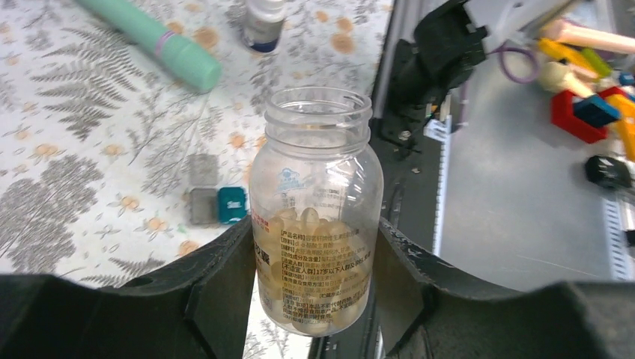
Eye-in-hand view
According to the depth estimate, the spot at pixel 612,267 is 0.529 m from the camera.
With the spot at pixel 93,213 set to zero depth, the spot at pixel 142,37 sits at 0.051 m.
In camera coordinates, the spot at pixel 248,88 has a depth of 0.421 m.
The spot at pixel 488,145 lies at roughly 0.528 m from the camera.
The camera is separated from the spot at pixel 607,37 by 0.673 m.
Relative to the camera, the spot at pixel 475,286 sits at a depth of 0.071 m.
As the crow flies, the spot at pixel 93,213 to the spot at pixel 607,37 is 0.966 m.
